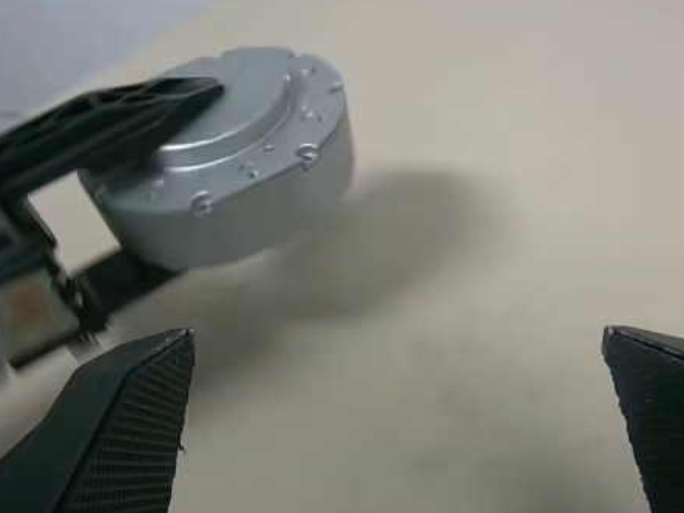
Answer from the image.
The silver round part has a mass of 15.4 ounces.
Guess how far the spot located at (230, 110) is from the lens. No need to be exact. Answer in a sentence.
It's 7 in away.
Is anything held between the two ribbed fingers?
No, nothing is.
Determine the distance from pixel (300, 96) to the spot located at (230, 110). No need to be exact. Answer in a sentence.
It comes to 1 in.
How far back from the lens is the spot located at (237, 150)? No need to be exact. Tell me briefly.
Somewhere near 7 in.
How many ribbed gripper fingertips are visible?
Two.
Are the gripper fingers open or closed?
Open.
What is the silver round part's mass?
The silver round part's mass is 15.4 ounces.
which one closer to camera, pixel (494, 223) or pixel (436, 456)? Answer in a sentence.
That would be pixel (436, 456).
